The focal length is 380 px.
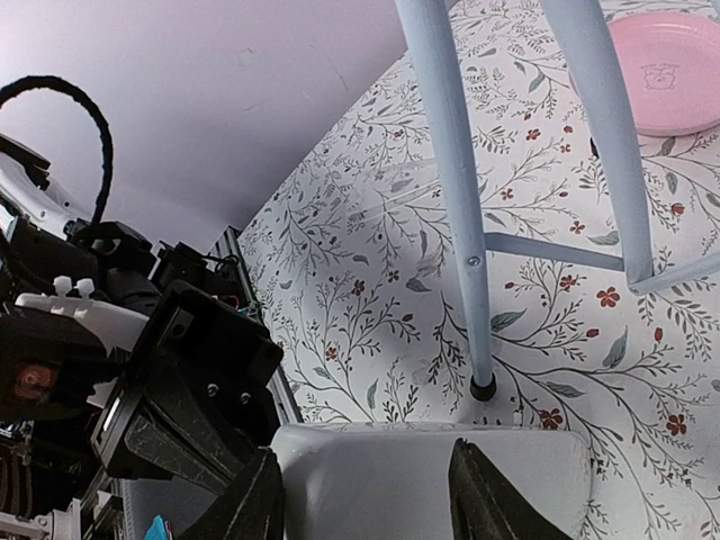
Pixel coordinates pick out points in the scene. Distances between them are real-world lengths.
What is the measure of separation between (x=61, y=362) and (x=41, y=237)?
0.332ft

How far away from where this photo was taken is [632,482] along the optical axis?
0.17 metres

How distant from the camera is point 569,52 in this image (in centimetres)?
9.7

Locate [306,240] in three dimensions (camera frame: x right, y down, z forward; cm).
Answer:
(-7.8, -3.9, 53.4)

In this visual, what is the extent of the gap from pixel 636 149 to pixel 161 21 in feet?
2.30

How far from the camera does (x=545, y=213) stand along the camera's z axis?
0.31 meters

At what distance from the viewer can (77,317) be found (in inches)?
4.62

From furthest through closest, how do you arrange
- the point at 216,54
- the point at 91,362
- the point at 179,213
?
1. the point at 179,213
2. the point at 216,54
3. the point at 91,362

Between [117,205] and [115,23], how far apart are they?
13.51 inches

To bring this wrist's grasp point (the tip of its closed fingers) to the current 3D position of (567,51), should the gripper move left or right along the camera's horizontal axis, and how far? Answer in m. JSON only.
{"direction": "right", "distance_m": 0.065}

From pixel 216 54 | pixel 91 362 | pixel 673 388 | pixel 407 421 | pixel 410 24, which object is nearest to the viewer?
pixel 410 24

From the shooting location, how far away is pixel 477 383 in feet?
0.80

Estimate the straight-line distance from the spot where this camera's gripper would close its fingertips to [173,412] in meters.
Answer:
0.08

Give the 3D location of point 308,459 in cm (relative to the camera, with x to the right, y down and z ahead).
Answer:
(-1.4, 5.0, 9.2)

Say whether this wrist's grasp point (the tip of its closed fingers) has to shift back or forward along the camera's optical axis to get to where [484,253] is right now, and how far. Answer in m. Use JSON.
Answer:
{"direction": "forward", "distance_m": 0.058}

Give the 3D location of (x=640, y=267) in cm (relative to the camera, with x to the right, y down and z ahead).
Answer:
(16.3, -0.1, 18.4)

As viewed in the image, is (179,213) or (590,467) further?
(179,213)

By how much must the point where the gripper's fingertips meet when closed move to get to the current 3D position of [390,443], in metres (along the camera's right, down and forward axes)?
(0.007, -0.002, 0.008)

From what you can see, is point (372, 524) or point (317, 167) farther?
point (317, 167)

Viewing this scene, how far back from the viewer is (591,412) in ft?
0.69

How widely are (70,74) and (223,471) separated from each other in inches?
27.89

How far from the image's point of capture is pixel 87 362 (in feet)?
0.37

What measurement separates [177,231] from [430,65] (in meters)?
0.73

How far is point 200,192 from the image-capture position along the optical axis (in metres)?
0.70

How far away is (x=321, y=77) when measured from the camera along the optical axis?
2.229 ft

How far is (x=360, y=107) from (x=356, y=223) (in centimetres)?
27.8
